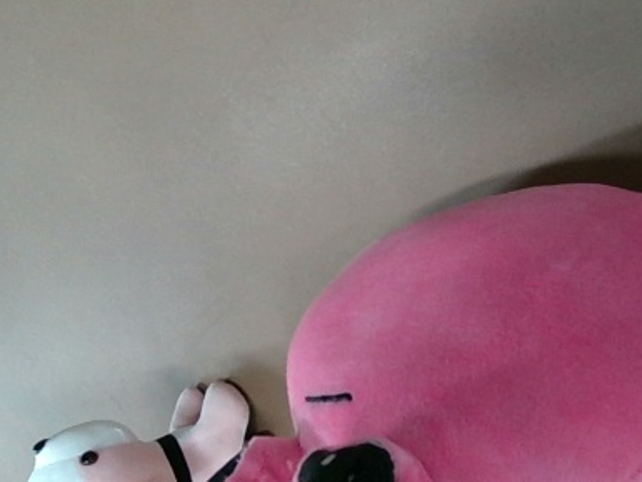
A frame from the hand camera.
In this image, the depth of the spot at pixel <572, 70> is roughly 0.256 m.
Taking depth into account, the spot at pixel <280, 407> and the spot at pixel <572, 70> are 0.338 m apart.
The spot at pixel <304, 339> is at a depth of 0.223 m.
